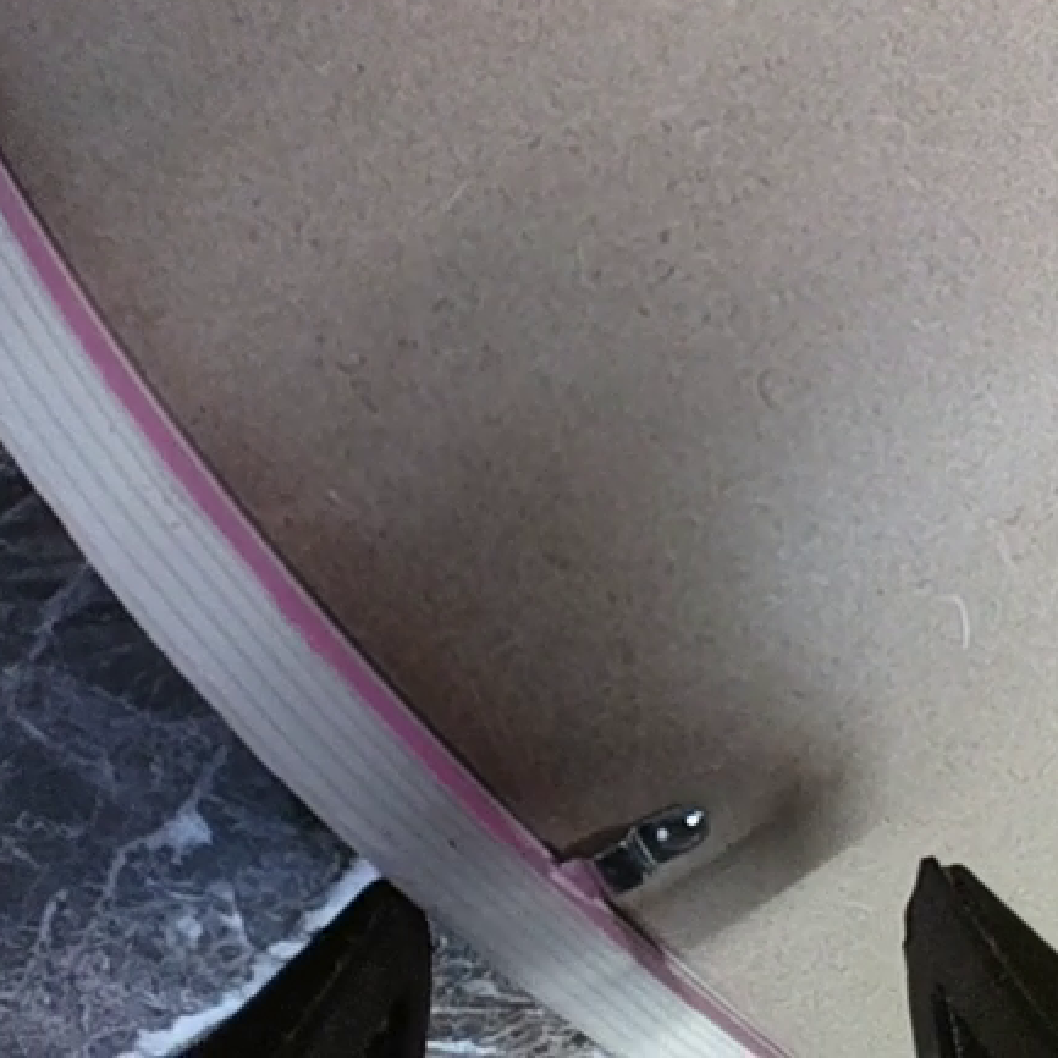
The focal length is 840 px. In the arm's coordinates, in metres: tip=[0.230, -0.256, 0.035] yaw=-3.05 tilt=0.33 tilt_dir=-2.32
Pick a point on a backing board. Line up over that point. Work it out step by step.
Backing board: pixel (868, 375)
Going straight down, the gripper lands at: (642, 852)
Error right in the image ≈ 0.029 m
Error up in the image ≈ 0.063 m
Image right, in the arm's axes = (cos(yaw), sin(yaw)) = (cos(-3.05), sin(-3.05)) = (-0.996, -0.091)
Image up, in the arm's axes = (-sin(yaw), cos(yaw)) = (0.091, -0.996)
Move = error right × image right + error up × image up = 0.029 × (-0.996, -0.091) + 0.063 × (0.091, -0.996) = (-0.023, -0.065) m
New position = tip + move = (0.230, -0.256) + (-0.023, -0.065) = (0.207, -0.321) m
Length of the move = √((-0.023)² + (-0.065)²) = 0.069 m
Lined up before moving (within 0.02 m)? 0.069 ≥ 0.02, so no
